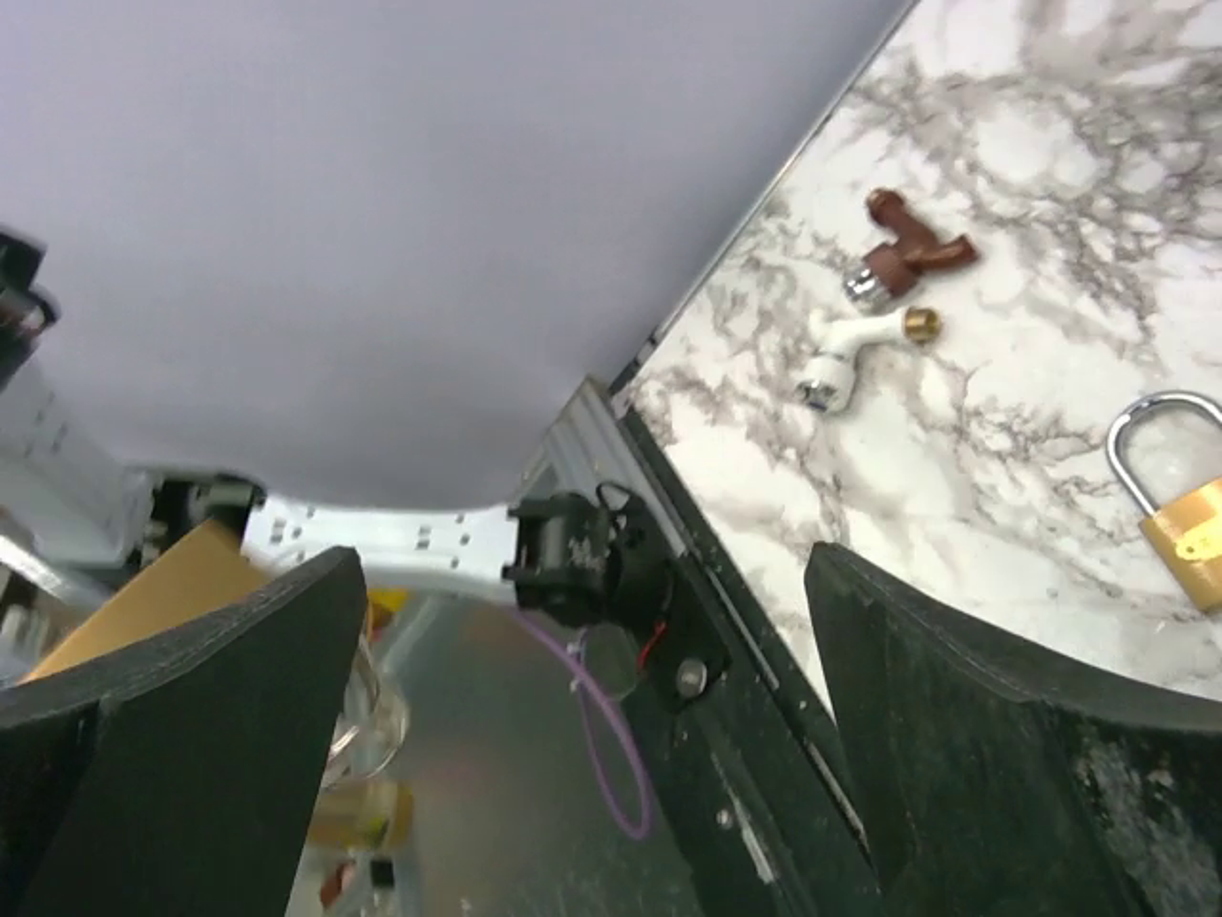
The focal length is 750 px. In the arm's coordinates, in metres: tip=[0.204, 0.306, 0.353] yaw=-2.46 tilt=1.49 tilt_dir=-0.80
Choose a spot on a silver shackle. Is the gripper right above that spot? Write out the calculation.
Silver shackle: pixel (1165, 400)
Spot straight below the gripper: (1159, 772)
Error right in the picture ~ 0.068 m
Error up in the picture ~ 0.171 m
Picture right, in the arm's axes = (cos(yaw), sin(yaw)) = (cos(-2.46), sin(-2.46)) = (-0.777, -0.630)
Picture up, in the arm's axes = (-sin(yaw), cos(yaw)) = (0.630, -0.777)
Move = error right * picture right + error up * picture up = 0.068 * (-0.777, -0.630) + 0.171 * (0.630, -0.777) = (0.055, -0.176) m
Target = tip + move = (0.204, 0.306) + (0.055, -0.176) = (0.259, 0.130) m
Distance to move = sqrt(0.055**2 + (-0.176)**2) = 0.184 m
Lined up (within 0.02 m)? 0.184 >= 0.02, so no
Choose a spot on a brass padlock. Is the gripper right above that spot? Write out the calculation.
Brass padlock: pixel (1180, 530)
Spot straight below the gripper: (1159, 772)
Error right in the picture ~ 0.050 m
Error up in the picture ~ 0.097 m
Picture right, in the arm's axes = (cos(yaw), sin(yaw)) = (cos(-2.46), sin(-2.46)) = (-0.777, -0.630)
Picture up, in the arm's axes = (-sin(yaw), cos(yaw)) = (0.630, -0.777)
Move = error right * picture right + error up * picture up = 0.050 * (-0.777, -0.630) + 0.097 * (0.630, -0.777) = (0.022, -0.107) m
Target = tip + move = (0.204, 0.306) + (0.022, -0.107) = (0.226, 0.199) m
Distance to move = sqrt(0.022**2 + (-0.107)**2) = 0.109 m
Lined up (within 0.02 m)? 0.109 >= 0.02, so no
